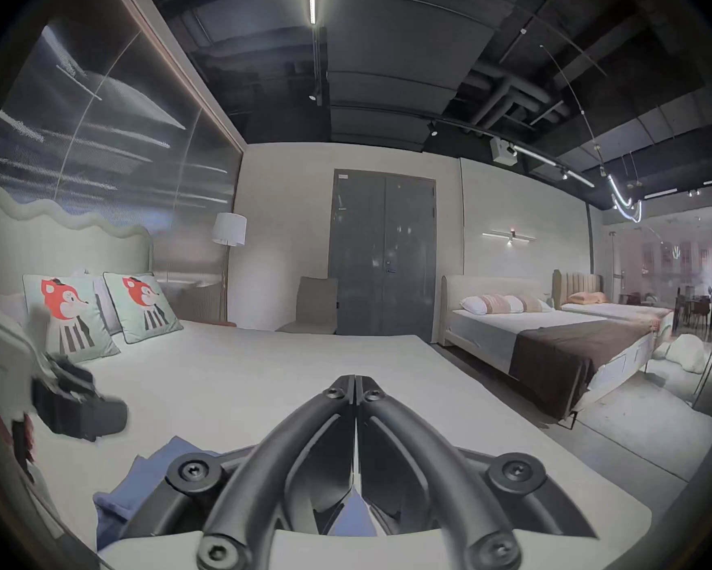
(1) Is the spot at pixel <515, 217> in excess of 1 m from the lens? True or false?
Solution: True
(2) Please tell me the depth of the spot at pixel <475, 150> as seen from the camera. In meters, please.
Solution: 3.05
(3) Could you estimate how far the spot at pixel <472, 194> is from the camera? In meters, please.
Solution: 3.02
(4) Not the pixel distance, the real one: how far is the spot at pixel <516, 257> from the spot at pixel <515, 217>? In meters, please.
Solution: 0.68
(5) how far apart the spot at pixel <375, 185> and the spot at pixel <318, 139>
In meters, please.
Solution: 1.09
